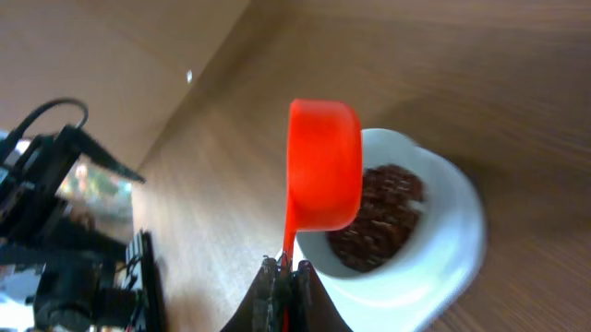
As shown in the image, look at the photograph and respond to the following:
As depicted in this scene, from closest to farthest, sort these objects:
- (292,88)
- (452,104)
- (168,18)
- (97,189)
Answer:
1. (452,104)
2. (292,88)
3. (168,18)
4. (97,189)

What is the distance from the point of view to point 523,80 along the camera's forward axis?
0.266 m

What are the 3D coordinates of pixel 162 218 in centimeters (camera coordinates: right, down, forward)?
(-29.4, 11.8, 67.2)

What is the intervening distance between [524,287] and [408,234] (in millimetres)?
82

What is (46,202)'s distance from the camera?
29.8 centimetres

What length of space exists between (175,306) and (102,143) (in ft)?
2.160

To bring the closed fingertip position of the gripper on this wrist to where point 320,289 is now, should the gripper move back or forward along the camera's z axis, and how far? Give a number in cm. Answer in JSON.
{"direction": "back", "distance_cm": 2.2}

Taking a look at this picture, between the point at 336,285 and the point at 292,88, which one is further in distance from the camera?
the point at 292,88

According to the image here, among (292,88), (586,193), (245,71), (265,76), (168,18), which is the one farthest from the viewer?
(168,18)

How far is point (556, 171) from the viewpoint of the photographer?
221mm

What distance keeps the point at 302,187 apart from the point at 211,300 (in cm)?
39.5

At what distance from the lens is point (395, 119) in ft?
1.129

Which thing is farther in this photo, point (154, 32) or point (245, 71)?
point (154, 32)

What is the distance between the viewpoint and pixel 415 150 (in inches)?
8.26

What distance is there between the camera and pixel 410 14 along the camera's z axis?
1.321ft

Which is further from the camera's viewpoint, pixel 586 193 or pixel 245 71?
pixel 245 71

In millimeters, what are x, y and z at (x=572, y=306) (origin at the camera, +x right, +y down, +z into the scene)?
(175, 88, 187)

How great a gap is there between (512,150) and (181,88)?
0.896m

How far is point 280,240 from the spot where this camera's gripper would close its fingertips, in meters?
0.298

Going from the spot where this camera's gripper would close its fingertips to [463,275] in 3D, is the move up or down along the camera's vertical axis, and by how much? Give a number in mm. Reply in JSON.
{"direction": "down", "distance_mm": 44}

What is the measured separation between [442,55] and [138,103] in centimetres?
85.7

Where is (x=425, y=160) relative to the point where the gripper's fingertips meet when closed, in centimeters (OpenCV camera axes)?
(9.1, -3.9, 11.1)

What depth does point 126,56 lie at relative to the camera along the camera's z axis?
32.87 inches

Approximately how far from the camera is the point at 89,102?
85.0 centimetres

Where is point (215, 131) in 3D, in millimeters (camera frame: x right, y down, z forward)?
(-174, -77, 674)

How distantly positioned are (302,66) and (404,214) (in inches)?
14.81

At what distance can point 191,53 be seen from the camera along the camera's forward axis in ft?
2.949
